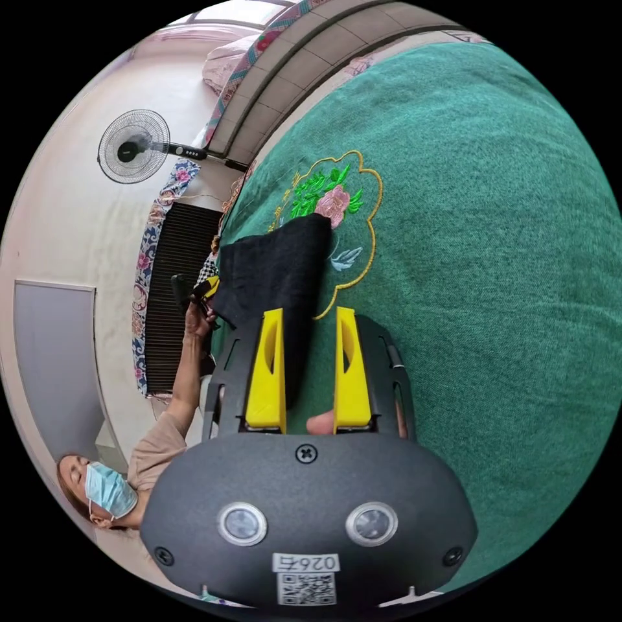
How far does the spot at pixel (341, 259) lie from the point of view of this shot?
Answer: Its depth is about 6.7 inches.
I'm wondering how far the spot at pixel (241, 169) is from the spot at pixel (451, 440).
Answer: Roughly 52.8 inches.
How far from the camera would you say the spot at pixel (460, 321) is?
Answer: Roughly 3.3 inches from the viewpoint.
